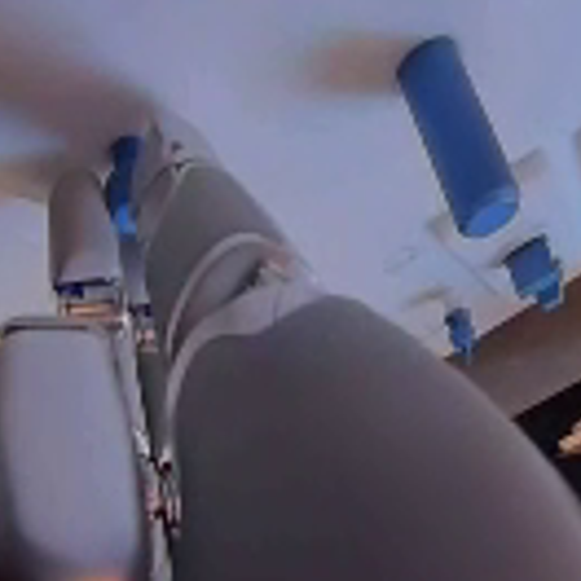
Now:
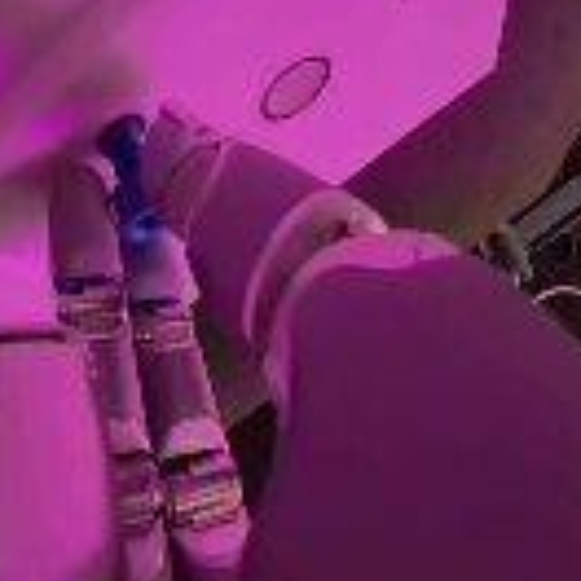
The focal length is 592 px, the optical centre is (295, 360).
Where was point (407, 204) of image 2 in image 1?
out of view
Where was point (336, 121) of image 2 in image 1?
out of view
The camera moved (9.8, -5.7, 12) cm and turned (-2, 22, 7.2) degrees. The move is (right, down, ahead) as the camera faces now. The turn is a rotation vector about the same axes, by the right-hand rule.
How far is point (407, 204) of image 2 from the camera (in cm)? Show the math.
Same point in image 1: out of view, so can't triangulate
Depth ≈ 35.3 cm
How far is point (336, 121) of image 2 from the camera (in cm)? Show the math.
Same point in image 1: out of view, so can't triangulate
Depth ≈ 19.3 cm
